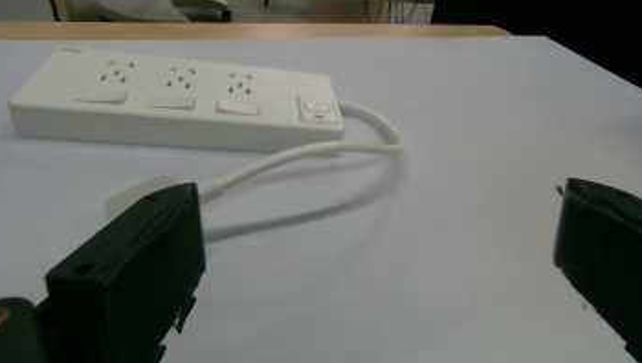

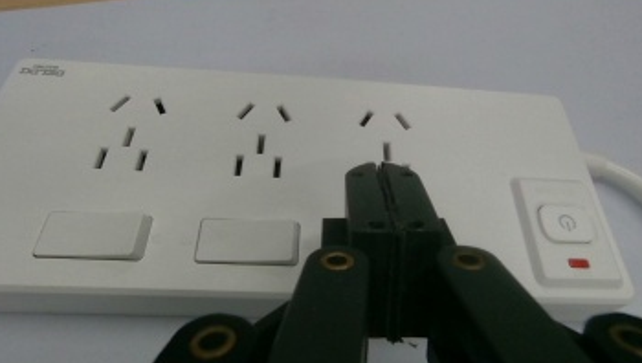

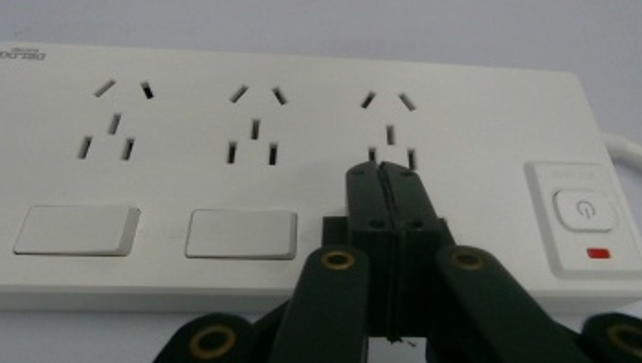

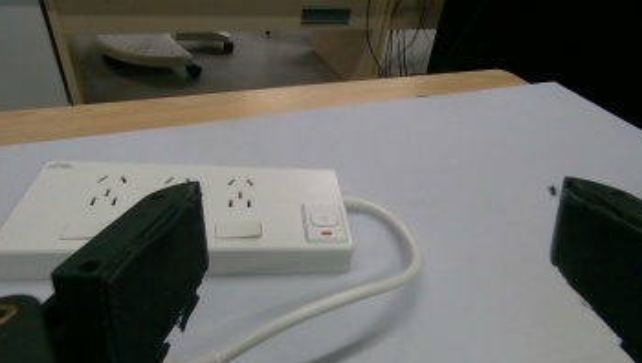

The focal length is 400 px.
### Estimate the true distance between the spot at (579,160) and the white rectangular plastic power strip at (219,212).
The direct distance between the spot at (579,160) and the white rectangular plastic power strip at (219,212) works out to 0.415 m.

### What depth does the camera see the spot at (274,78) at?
By my estimate, the spot at (274,78) is 1.931 m from the camera.

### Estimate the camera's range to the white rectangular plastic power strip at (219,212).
Looking through the camera, the white rectangular plastic power strip at (219,212) is about 0.277 m away.

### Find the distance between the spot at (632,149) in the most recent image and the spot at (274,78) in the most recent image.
Between the spot at (632,149) in the most recent image and the spot at (274,78) in the most recent image, the distance is 1.634 m.

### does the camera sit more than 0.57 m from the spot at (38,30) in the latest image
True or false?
True

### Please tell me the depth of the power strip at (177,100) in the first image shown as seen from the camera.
The z-distance from the camera to the power strip at (177,100) in the first image shown is 0.278 m.

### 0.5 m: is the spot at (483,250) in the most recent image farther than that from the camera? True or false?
False

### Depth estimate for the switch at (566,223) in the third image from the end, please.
In camera coordinates, the switch at (566,223) in the third image from the end has a depth of 0.128 m.

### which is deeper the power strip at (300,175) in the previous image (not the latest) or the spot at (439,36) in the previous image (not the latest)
Given the power strip at (300,175) in the previous image (not the latest) and the spot at (439,36) in the previous image (not the latest), the farther one from the lens is the spot at (439,36) in the previous image (not the latest).

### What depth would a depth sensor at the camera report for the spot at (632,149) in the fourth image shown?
Measured from the camera, the spot at (632,149) in the fourth image shown is 0.494 m away.

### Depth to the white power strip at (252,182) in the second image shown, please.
Relative to the camera, the white power strip at (252,182) in the second image shown sits at a depth of 0.131 m.

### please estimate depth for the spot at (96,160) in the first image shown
Seen from the camera, the spot at (96,160) in the first image shown lies at a depth of 0.260 m.

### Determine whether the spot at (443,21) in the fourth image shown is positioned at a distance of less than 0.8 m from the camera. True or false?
False

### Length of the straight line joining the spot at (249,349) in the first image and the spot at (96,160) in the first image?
Straight-line distance, the spot at (249,349) in the first image to the spot at (96,160) in the first image: 0.162 m.

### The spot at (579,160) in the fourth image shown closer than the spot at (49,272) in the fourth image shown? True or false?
False

